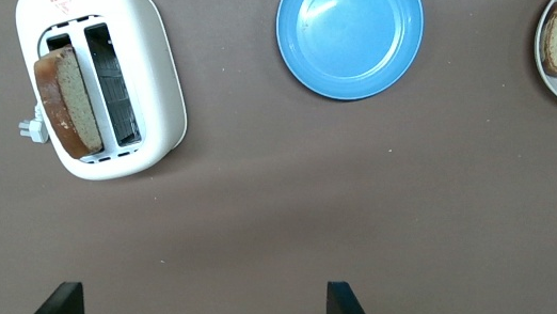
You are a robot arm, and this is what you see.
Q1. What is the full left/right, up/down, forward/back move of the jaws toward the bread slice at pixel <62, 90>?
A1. left: 14.4 cm, up: 8.4 cm, forward: 21.7 cm

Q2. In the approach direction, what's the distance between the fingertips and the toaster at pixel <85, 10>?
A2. approximately 27.2 cm

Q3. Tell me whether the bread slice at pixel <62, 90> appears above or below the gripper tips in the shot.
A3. above

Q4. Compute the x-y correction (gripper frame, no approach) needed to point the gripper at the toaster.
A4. left: 14.0 cm, up: 16.6 cm

